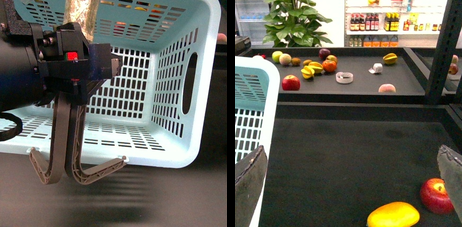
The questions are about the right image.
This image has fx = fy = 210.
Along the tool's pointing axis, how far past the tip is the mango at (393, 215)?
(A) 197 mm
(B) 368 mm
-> (A) 197 mm
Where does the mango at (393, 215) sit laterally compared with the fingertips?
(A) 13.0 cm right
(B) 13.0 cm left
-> (A) 13.0 cm right
